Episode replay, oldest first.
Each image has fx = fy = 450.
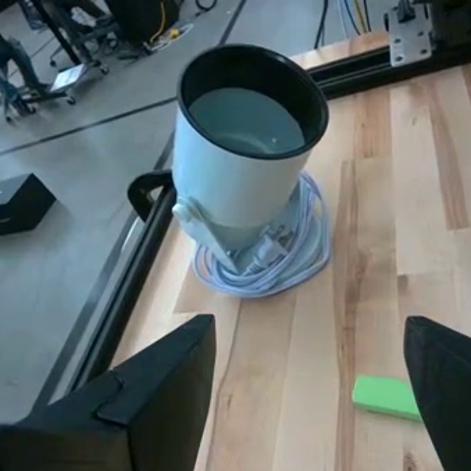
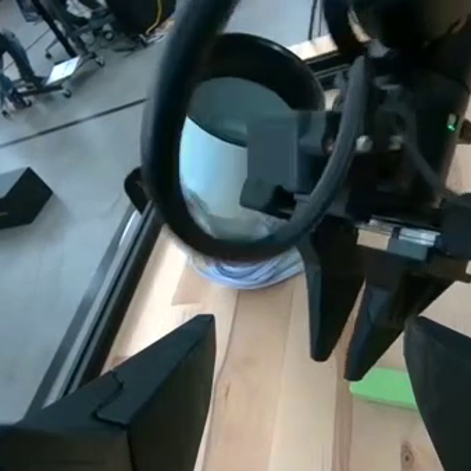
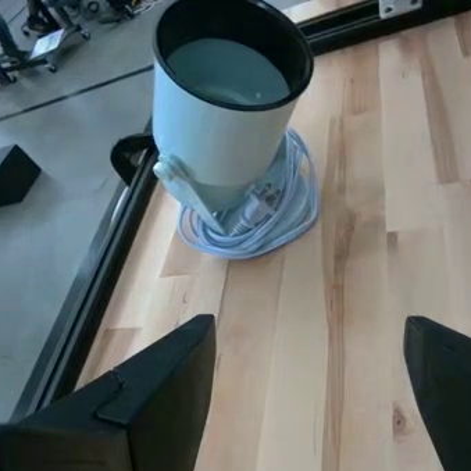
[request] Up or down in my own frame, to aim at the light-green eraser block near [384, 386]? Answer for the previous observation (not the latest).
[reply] Go down to aim at the light-green eraser block near [384, 386].
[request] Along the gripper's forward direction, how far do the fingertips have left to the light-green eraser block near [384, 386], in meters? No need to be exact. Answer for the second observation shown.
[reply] 0.16 meters along the approach axis.
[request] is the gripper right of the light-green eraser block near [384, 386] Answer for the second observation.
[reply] No.
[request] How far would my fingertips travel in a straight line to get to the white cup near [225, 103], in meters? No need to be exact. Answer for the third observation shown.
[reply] I estimate 0.22 meters.
